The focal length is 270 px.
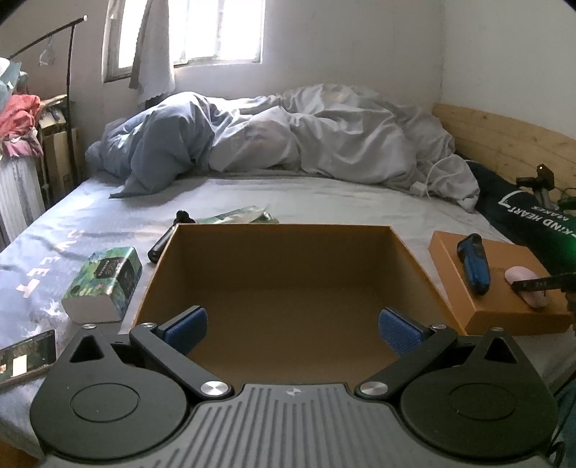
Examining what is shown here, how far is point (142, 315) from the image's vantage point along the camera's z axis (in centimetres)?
19.7

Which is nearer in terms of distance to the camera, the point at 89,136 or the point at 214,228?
the point at 214,228

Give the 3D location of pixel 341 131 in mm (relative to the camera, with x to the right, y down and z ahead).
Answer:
(165, -431, 931)

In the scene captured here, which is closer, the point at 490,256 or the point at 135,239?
the point at 490,256

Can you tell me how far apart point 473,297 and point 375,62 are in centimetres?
141.0

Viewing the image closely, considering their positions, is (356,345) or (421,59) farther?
(421,59)

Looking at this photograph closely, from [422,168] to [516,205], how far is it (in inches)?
15.95

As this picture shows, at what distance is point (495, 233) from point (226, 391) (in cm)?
86.7

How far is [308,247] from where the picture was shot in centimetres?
35.4

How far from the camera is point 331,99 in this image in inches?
41.57

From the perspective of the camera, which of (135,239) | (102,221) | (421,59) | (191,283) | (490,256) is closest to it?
(191,283)

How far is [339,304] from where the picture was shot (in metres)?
0.370

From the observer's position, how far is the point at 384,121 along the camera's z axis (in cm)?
95.7

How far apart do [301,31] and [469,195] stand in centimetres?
114.7

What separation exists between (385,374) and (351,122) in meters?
1.052

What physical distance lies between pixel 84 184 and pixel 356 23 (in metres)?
1.580

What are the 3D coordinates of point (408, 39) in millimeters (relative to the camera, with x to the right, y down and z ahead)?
(657, -1218, 1124)

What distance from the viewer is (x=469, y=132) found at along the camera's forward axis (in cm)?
109.7

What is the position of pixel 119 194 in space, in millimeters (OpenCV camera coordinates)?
(-566, -170, 712)

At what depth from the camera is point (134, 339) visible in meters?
0.079

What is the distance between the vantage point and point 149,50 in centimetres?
89.9

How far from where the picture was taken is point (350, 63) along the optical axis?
1.193 metres

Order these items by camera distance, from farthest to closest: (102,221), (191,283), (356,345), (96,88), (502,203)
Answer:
(96,88) → (502,203) → (102,221) → (191,283) → (356,345)
